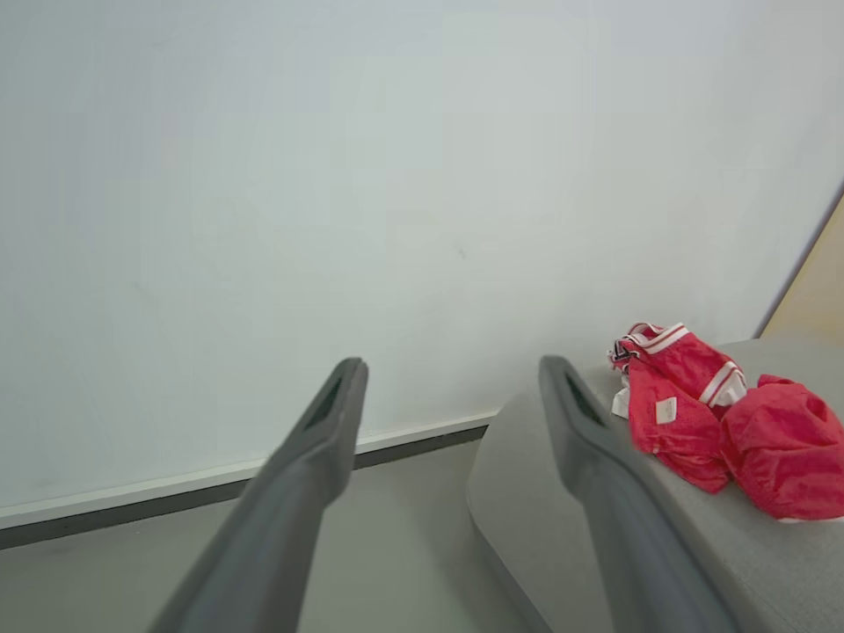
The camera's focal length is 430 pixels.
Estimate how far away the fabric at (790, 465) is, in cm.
41.2
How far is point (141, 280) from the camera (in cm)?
47.7
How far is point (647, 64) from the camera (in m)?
0.684
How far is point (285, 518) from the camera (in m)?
0.068
